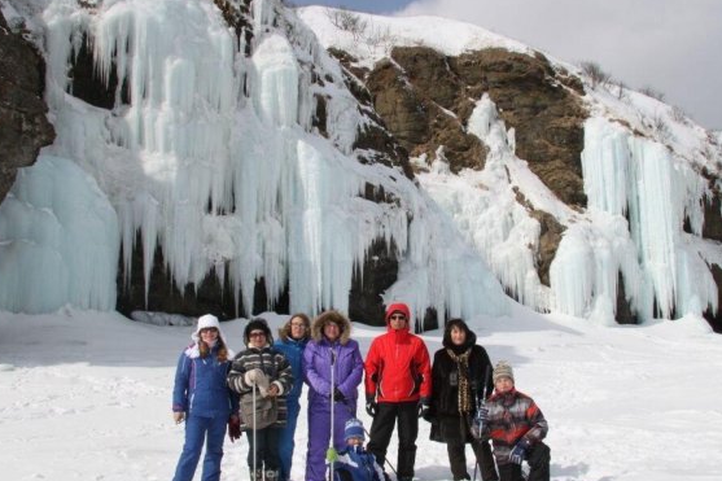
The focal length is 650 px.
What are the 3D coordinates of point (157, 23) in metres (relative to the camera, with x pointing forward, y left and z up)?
(15.76, 4.87, 5.20)

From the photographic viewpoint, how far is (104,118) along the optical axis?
50.6ft

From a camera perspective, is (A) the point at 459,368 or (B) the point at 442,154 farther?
(B) the point at 442,154

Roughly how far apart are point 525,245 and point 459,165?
528 centimetres

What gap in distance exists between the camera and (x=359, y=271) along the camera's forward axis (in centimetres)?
1919

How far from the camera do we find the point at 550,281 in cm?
2536

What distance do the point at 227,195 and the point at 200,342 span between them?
39.8 feet

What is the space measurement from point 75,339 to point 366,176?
9831 millimetres

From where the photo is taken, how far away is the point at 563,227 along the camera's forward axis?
26087 mm

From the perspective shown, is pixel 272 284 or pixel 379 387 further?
pixel 272 284

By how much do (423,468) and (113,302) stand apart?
1044 cm

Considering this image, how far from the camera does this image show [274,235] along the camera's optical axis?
17.3 metres

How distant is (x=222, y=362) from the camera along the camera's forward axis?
519 centimetres

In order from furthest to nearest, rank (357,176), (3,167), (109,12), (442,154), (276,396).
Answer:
(442,154) → (357,176) → (109,12) → (3,167) → (276,396)

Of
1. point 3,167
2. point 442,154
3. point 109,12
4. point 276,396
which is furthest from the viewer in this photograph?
point 442,154

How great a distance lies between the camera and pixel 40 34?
14919mm

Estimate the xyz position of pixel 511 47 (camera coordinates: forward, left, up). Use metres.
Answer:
(31.32, -7.40, 9.49)

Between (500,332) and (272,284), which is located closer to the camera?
(272,284)

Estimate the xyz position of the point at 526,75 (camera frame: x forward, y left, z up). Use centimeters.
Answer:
(3004, -784, 776)

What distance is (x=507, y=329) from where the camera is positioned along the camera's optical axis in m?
21.1

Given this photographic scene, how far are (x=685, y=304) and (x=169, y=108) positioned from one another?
21.6m

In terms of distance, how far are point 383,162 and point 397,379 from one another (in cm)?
1612

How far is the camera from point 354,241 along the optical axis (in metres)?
18.6
